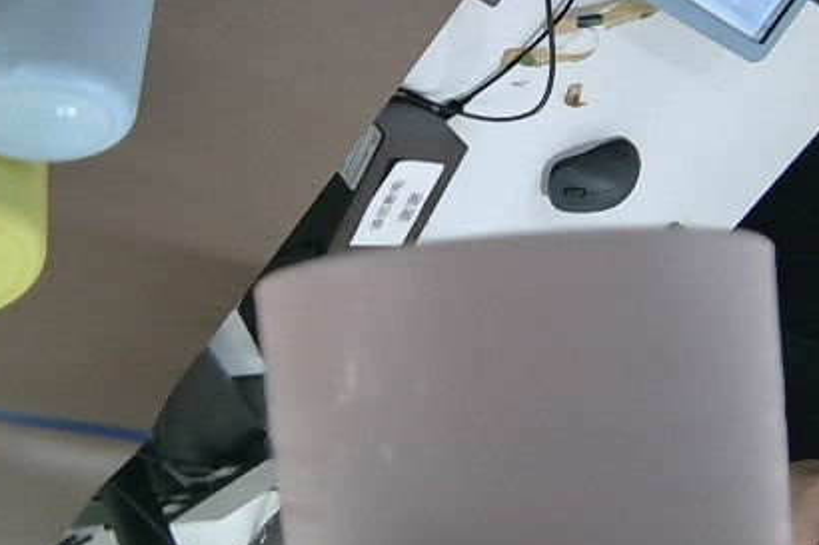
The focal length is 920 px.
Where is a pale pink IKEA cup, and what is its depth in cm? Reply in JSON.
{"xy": [526, 460], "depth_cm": 8.0}
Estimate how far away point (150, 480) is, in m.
0.776
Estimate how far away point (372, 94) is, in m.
0.564
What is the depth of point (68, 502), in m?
0.644
